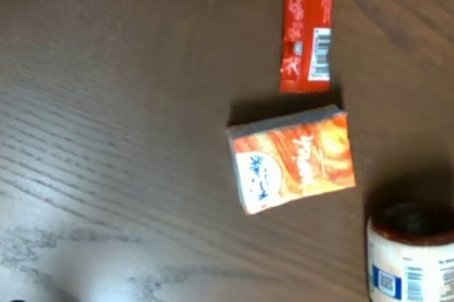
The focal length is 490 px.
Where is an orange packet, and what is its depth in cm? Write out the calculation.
Position in the image: (291, 149)
Endpoints: (236, 171), (349, 147)
Size in pixels = sqrt((349 - 236)^2 + (171 - 147)^2) = 116 px
Actual size: about 7.2 cm
Distance = focal length * actual size / size in pixels = 490 * 7.2 / 116 = 30.4 cm
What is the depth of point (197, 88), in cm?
30.5
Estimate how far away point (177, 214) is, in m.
0.327
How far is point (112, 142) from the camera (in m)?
0.306
